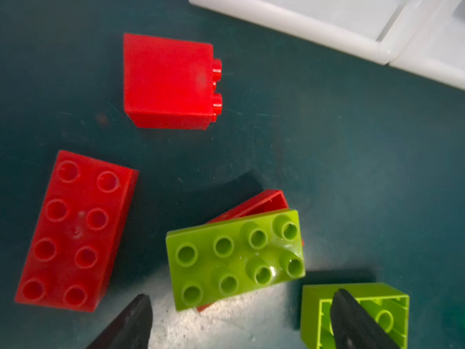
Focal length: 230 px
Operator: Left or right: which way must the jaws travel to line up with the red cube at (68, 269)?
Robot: left
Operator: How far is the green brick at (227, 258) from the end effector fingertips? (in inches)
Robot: 0.7 inches
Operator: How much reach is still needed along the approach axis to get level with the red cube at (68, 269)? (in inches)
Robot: 0.5 inches
